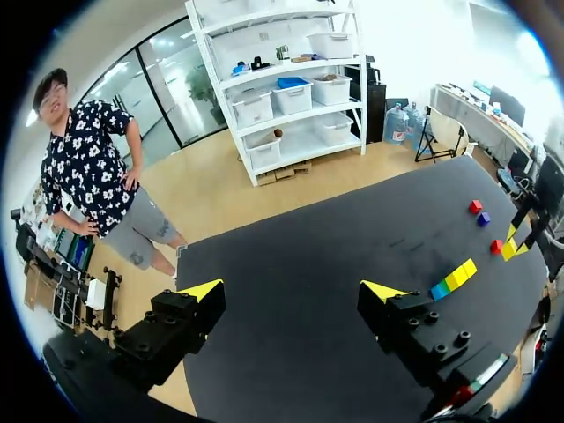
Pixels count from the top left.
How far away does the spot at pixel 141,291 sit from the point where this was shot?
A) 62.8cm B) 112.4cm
B)
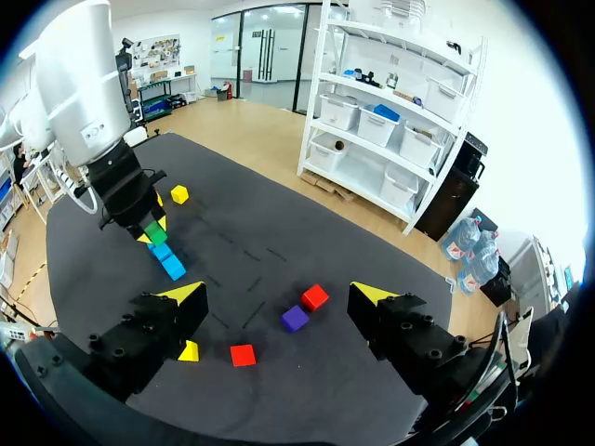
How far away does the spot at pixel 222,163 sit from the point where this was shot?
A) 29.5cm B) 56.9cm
B)
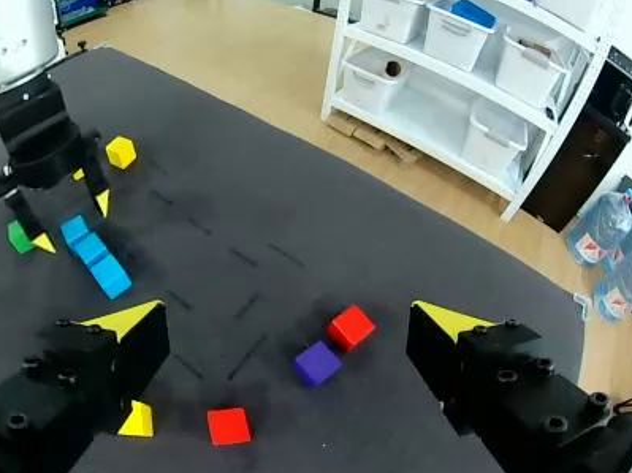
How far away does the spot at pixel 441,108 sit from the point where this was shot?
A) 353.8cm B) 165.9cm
B)
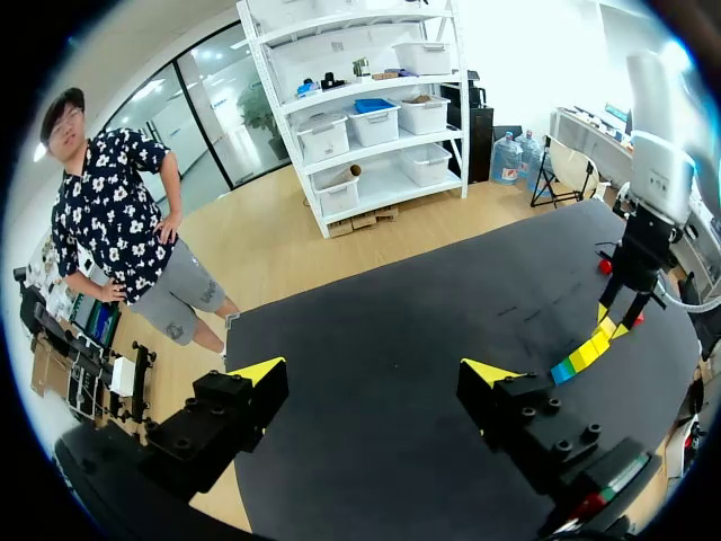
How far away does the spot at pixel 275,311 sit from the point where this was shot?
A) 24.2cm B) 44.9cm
B)
